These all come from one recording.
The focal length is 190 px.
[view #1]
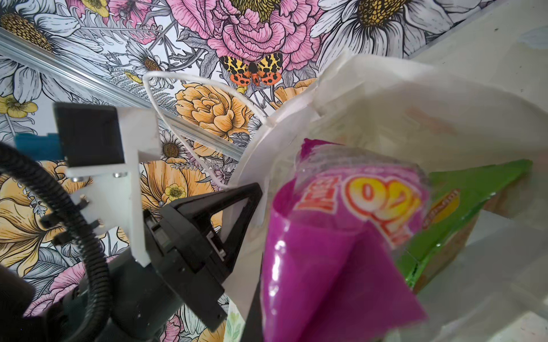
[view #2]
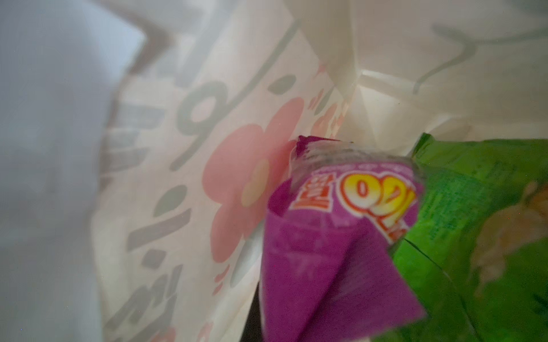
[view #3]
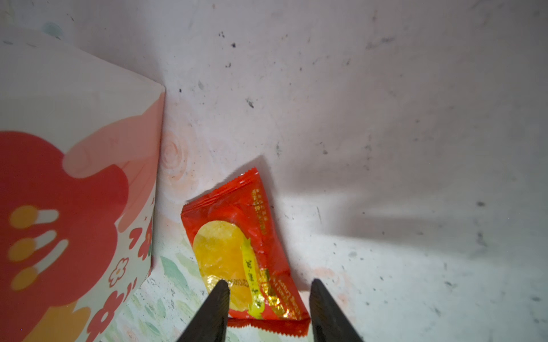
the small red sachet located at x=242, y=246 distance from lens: 12.6 centimeters
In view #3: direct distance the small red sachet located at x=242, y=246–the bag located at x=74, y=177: 9.4 centimeters
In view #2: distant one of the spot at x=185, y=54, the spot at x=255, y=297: The spot at x=255, y=297
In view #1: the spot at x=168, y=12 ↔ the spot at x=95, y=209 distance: 45.5 centimeters
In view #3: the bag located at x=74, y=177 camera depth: 9.3 centimeters
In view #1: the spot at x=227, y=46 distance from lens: 44.3 centimeters
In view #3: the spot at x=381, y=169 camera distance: 9.2 centimeters
